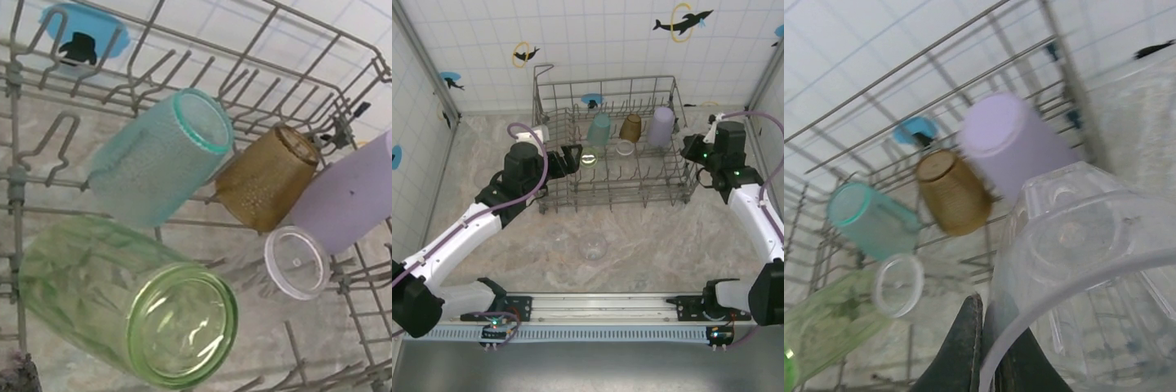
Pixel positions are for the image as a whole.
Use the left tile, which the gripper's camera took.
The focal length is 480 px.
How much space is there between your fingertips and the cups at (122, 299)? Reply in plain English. The straight-line distance between the gripper tips and the cups at (122, 299) is 14.7 cm.
